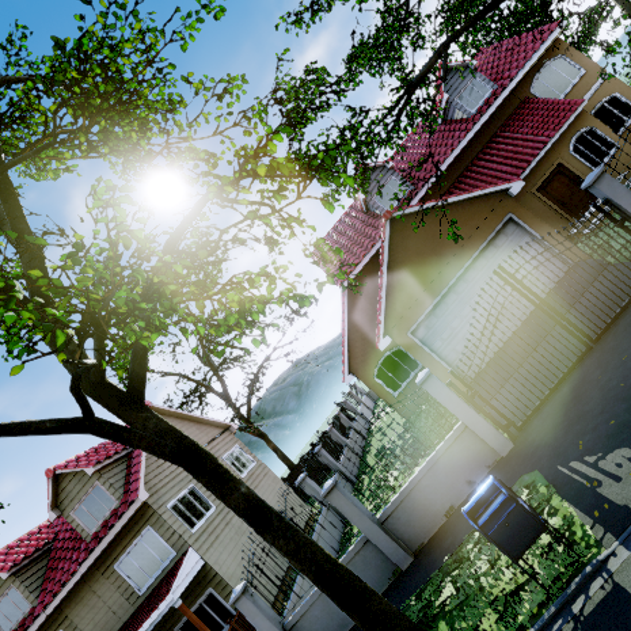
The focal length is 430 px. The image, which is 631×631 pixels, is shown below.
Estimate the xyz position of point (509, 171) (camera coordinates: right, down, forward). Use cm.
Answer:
(810, -602, 1710)

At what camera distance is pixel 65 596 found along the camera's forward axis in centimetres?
1683

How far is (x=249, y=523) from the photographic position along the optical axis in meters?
7.67

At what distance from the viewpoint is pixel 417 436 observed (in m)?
16.7

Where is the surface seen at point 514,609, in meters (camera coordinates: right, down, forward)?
(2.86, 4.15, 6.32)

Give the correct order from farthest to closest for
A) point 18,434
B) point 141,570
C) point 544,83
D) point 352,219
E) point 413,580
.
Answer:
point 352,219, point 544,83, point 141,570, point 413,580, point 18,434

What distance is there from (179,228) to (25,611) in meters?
16.7

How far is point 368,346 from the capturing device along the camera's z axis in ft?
67.0

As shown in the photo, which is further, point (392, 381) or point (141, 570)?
point (392, 381)

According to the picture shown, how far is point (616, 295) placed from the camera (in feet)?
30.1

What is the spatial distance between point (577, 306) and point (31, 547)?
21.5 metres

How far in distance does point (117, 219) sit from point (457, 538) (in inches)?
344

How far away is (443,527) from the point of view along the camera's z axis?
9.83m

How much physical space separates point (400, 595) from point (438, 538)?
135 cm

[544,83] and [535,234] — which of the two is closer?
[535,234]

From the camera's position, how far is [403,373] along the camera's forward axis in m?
20.2

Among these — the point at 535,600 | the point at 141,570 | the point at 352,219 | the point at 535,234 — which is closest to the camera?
the point at 535,600

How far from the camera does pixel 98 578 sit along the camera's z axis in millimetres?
16692

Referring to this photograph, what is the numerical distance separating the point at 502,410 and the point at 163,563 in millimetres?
12833

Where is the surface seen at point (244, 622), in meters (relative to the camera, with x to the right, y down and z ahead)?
(-2.29, 10.25, 15.70)

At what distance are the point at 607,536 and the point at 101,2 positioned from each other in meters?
10.5

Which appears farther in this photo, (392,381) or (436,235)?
(392,381)

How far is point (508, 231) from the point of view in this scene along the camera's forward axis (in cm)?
1355
